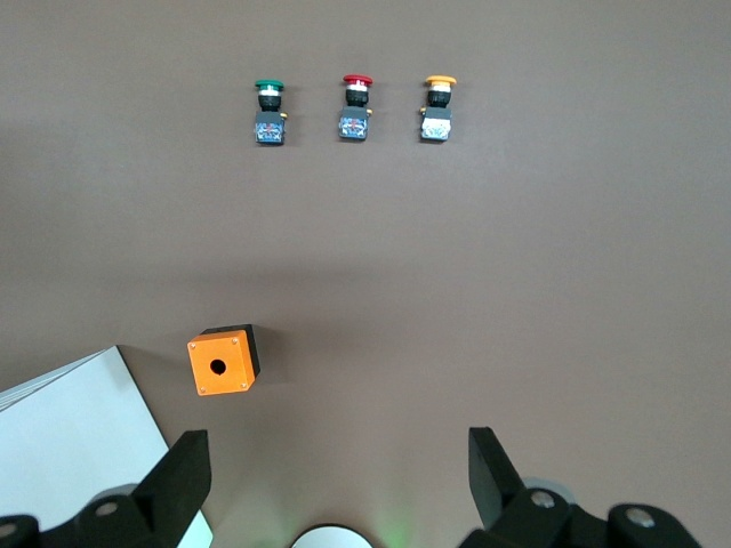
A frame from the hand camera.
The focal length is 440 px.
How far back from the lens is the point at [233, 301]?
0.646 m

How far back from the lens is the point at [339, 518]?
0.712 m

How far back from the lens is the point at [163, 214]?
0.625 m

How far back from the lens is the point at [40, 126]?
0.607 m

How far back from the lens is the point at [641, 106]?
0.579 m

